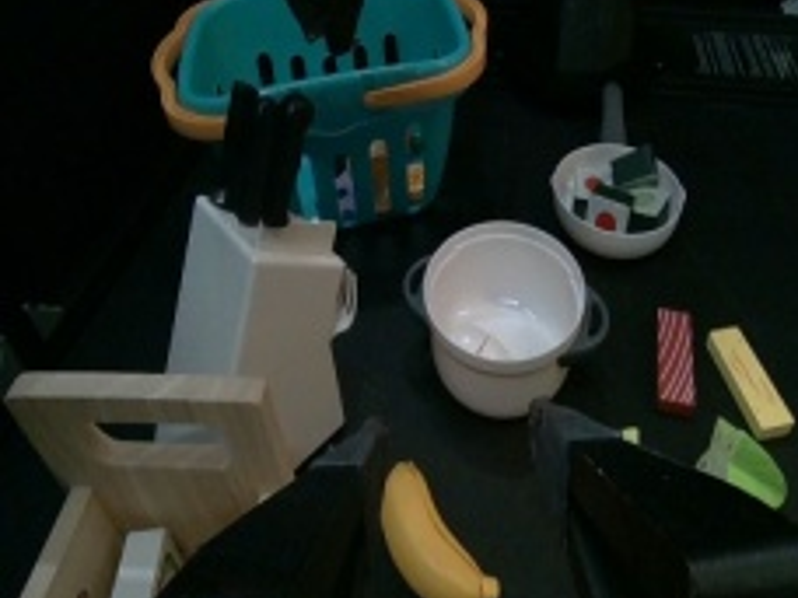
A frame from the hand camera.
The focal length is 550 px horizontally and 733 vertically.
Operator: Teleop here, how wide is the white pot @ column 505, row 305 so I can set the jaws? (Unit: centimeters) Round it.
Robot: 12 centimetres.
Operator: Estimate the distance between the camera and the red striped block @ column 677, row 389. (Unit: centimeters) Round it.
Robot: 40 centimetres.
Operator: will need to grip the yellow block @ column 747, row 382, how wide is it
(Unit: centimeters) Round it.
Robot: 3 centimetres.
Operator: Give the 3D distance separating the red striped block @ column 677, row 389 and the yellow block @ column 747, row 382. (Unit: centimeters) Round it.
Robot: 5 centimetres.
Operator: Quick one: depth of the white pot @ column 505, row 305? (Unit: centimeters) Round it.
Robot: 45 centimetres.
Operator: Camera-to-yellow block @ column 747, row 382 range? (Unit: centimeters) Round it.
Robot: 40 centimetres.
